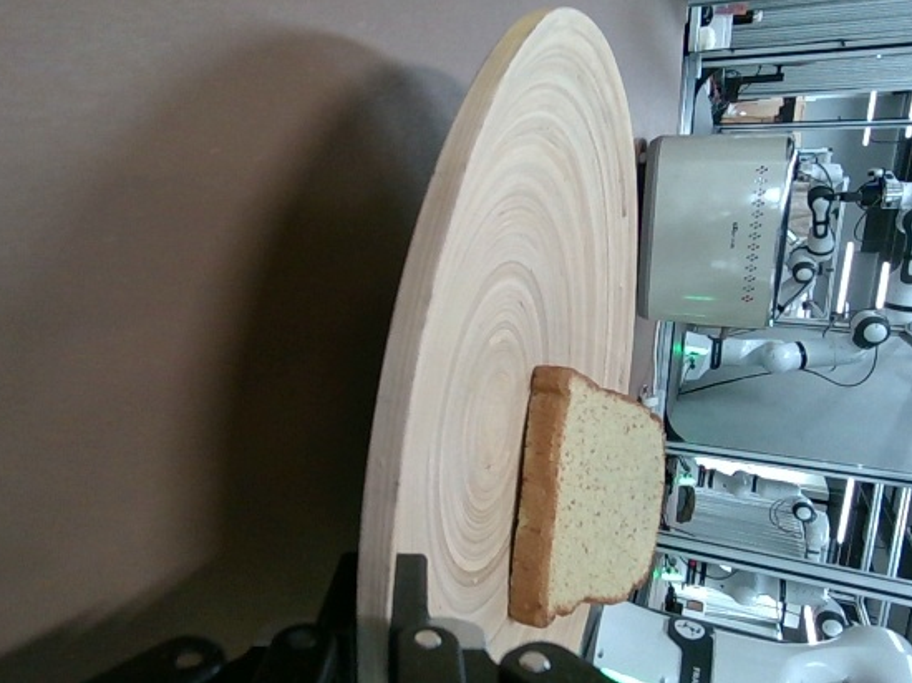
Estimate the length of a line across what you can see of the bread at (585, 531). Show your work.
Real span ≈ 10.4 cm
Edges: (576, 609), (603, 388)
Apparent span = sqrt((603 - 576)^2 + (609 - 388)^2) = 223 px
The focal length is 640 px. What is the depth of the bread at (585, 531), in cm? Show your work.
Depth = focal length * real span / apparent span = 640 * 10.4 / 223 = 29.8 cm
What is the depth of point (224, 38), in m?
0.15
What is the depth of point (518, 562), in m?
0.28
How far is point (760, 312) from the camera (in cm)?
80.3
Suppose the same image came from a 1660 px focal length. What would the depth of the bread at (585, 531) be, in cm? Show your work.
Depth = focal length * real span / apparent span = 1660 * 10.4 / 223 = 77.4 cm
